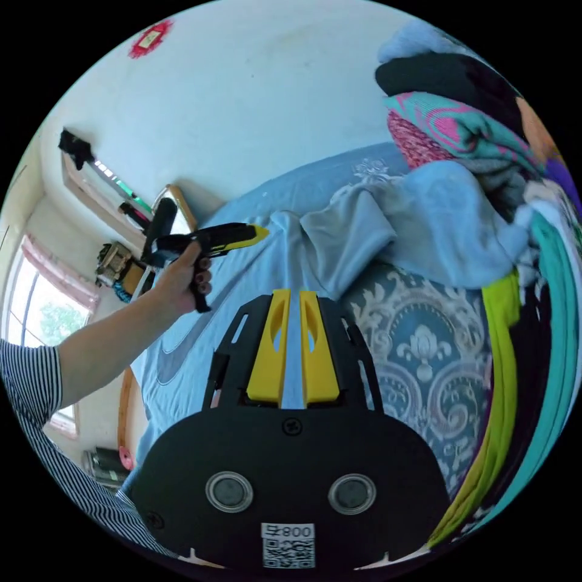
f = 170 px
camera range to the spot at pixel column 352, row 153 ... 0.534 m.
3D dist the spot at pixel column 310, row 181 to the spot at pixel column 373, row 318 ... 0.566 m.
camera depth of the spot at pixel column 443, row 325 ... 0.182 m.
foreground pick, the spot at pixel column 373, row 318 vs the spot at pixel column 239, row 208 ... The spot at pixel column 373, row 318.
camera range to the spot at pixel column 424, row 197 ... 0.221 m.
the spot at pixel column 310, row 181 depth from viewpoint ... 0.557 m.
